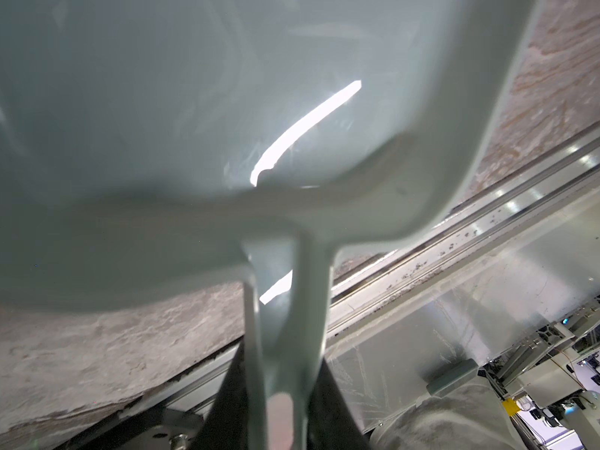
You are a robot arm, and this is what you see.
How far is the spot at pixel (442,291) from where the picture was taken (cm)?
21.0
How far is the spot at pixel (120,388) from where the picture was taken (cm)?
13.6
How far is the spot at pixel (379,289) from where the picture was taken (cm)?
17.4
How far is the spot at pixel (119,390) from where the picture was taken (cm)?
13.6
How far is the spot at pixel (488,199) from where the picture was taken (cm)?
15.7
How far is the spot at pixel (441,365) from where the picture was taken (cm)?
39.2
